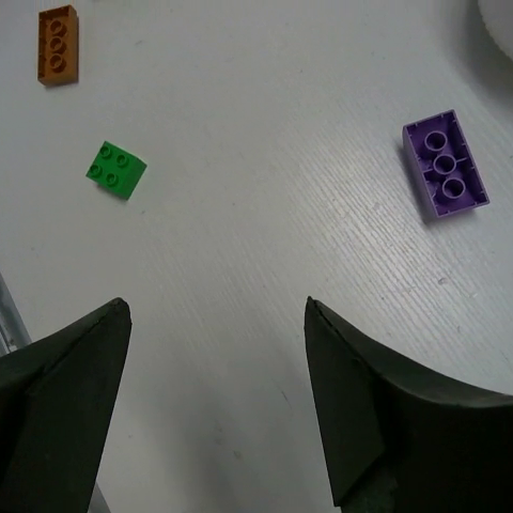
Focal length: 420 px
Which way would a fan aimed from the orange brick at [59, 37] at the purple brick at [441, 165] push the air, right or left as seen by the camera?
(A) left
(B) right
=> (B) right
To nest the purple brick at [441, 165] onto the orange brick at [59, 37], which horizontal direction must the purple brick at [441, 165] move as the camera sees it: left or right?
(A) left
(B) right
=> (A) left
If this image were split down the middle into two tiles, which tile would lack the green brick at [117, 170], left or right?
(A) left
(B) right
=> (B) right
Should someone behind the camera, looking the same way, grab the green brick at [117, 170] with their right or left hand to avoid reaching across their body?
(A) right
(B) left
=> (B) left
